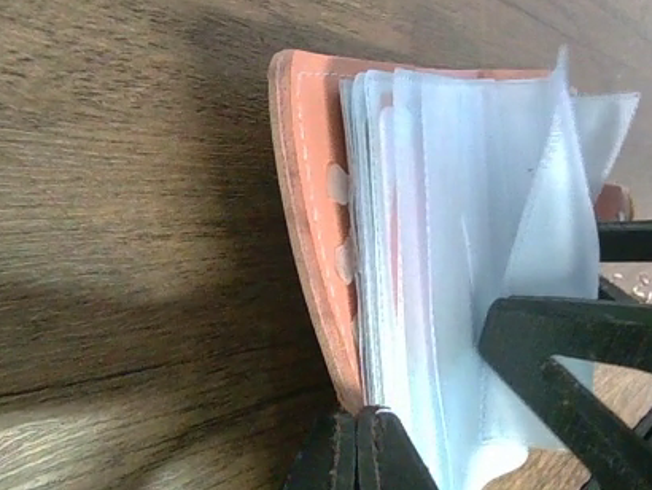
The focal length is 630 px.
Prompt: Tell me how far into the scene the card holder at 310,202 sits, measured from the camera.
Options: 9.3 centimetres | 15.6 centimetres
Response: 9.3 centimetres

Prompt: What's the distance to pixel 301,72 from the camera position?
Options: 15.7 centimetres | 9.1 centimetres
Response: 9.1 centimetres

Prompt: Depth reading at pixel 574,476?
Options: 38.7 centimetres | 9.3 centimetres | 24.0 centimetres | 14.9 centimetres
Response: 24.0 centimetres

Prompt: Estimate the camera's range to pixel 252,183.
Options: 5.6 centimetres | 2.8 centimetres | 11.1 centimetres | 1.4 centimetres
Response: 11.1 centimetres

Prompt: Pixel 234,344 — depth?
Options: 10.9 centimetres | 18.5 centimetres
Response: 10.9 centimetres

Prompt: Depth check: which is nearer the camera, pixel 614,2 or pixel 34,7?
Options: pixel 614,2 | pixel 34,7
Response: pixel 34,7

